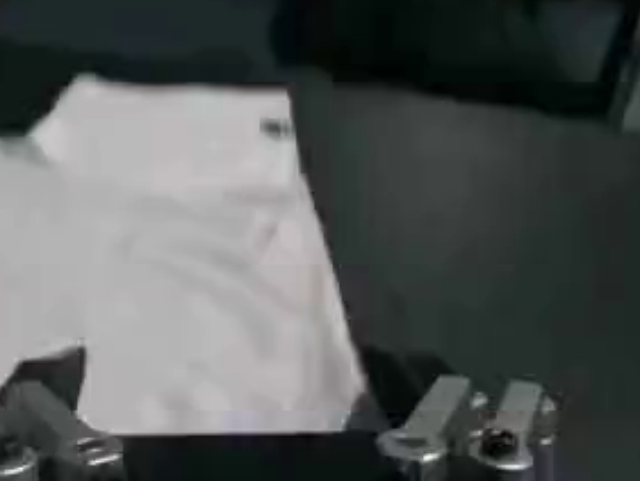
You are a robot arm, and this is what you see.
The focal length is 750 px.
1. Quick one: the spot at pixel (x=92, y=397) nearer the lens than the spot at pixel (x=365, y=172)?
Yes
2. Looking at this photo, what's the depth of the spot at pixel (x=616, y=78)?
254.9 centimetres, roughly.
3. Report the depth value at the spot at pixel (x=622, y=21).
245.4 centimetres from the camera.
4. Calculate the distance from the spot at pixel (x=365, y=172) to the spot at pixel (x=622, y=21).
About 220.8 centimetres apart.
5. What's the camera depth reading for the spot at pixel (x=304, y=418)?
It's about 35.7 centimetres away.
